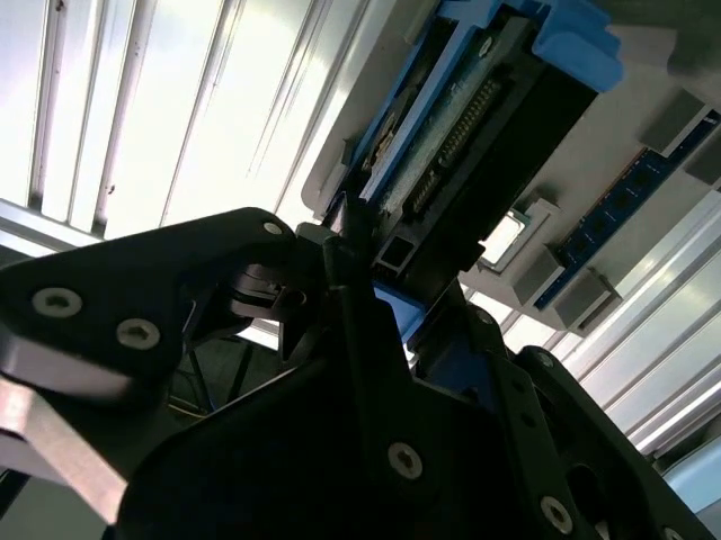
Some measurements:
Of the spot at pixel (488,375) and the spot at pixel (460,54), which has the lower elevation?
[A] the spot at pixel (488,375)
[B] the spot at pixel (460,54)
B
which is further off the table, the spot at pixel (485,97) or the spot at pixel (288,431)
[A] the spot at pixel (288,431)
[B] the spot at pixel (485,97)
A
